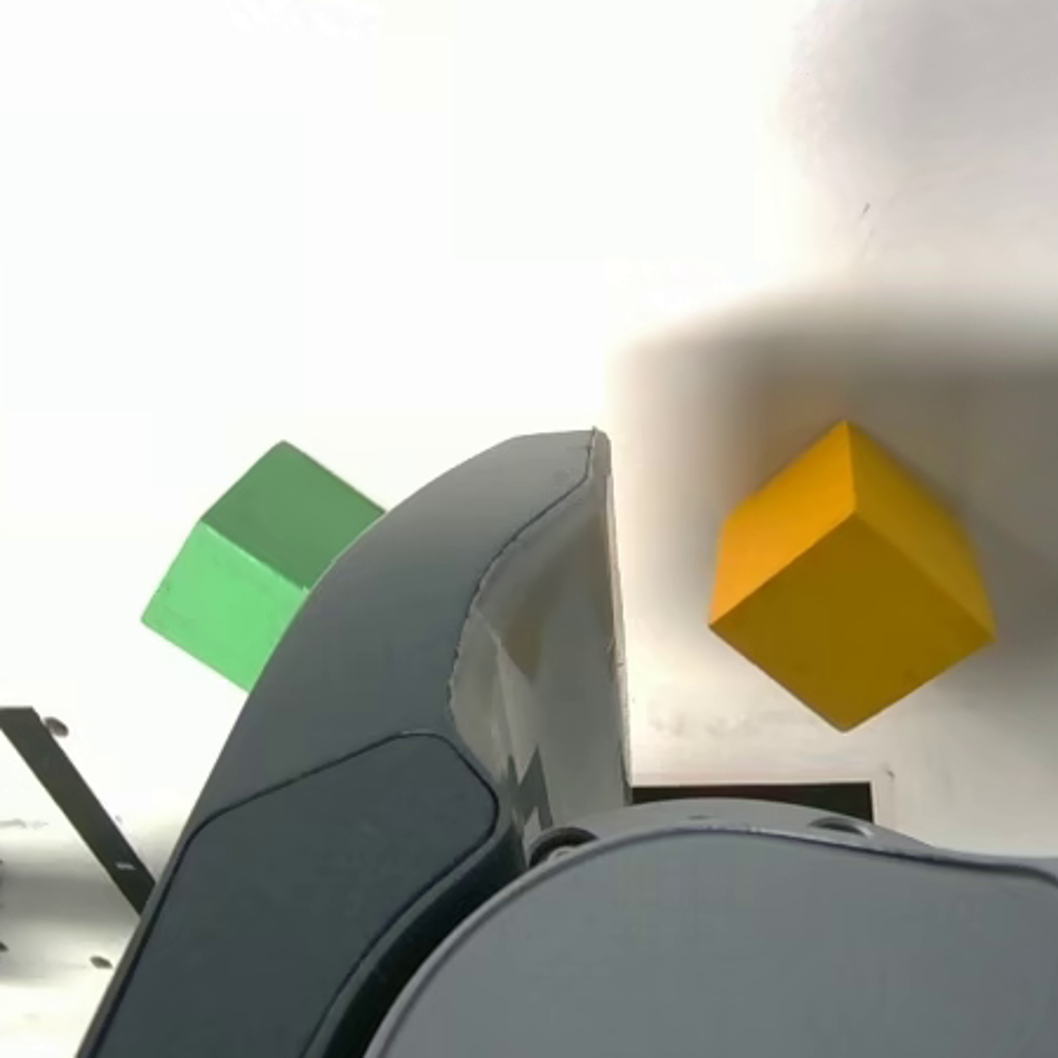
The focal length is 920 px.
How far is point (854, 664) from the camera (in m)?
0.186
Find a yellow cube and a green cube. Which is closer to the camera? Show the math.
Yellow cube: at (847, 581), depth ≈ 17.6 cm
Green cube: at (236, 584), depth ≈ 20.5 cm
Compare the depths: 17.6 < 20.5
Closer: yellow cube
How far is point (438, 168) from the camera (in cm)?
18.8
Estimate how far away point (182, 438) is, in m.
0.236
